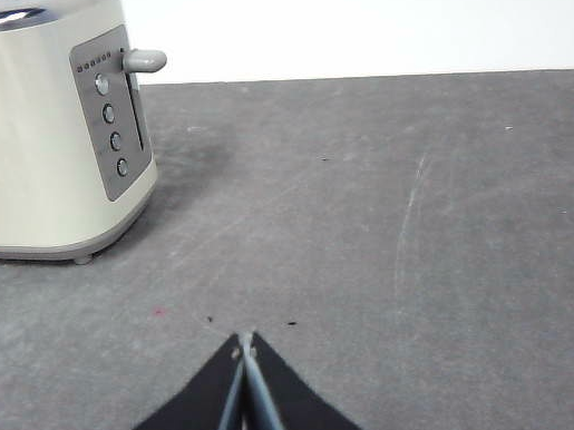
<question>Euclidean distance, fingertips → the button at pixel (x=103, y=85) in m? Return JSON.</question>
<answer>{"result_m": 0.284}</answer>
